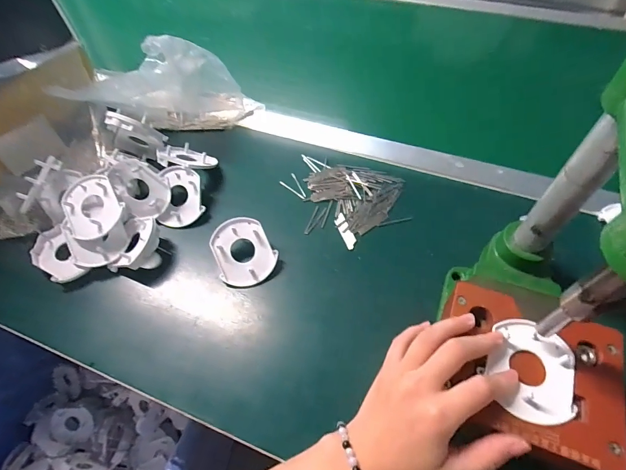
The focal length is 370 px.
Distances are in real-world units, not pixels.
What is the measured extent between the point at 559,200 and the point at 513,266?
0.085 metres

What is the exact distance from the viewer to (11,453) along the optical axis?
2.084 ft

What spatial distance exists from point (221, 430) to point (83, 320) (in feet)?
0.574

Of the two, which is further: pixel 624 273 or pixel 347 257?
pixel 347 257

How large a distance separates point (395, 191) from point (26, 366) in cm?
63.7

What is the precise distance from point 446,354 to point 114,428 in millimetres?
634

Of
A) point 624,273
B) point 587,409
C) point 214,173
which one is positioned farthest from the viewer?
point 214,173

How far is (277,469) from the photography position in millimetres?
266

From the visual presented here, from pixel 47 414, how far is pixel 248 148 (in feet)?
1.953

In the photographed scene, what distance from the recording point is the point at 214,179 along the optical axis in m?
0.477

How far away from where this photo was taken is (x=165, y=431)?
624 mm

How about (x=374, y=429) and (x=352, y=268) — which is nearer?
(x=374, y=429)

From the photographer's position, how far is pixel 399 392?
25.0 cm

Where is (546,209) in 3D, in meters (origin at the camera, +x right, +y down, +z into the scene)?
(0.191, -0.021, 0.300)

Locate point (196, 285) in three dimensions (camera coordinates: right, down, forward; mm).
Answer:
(-123, 53, 386)

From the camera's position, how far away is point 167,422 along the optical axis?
2.060 ft

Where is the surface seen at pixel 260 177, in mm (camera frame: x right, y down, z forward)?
(-67, -73, 467)

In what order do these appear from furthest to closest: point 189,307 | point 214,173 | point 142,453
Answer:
point 142,453 → point 214,173 → point 189,307

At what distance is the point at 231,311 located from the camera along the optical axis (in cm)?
36.5

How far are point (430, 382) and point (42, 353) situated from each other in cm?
65.3

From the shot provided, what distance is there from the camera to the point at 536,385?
0.257 metres

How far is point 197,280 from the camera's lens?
0.391 m
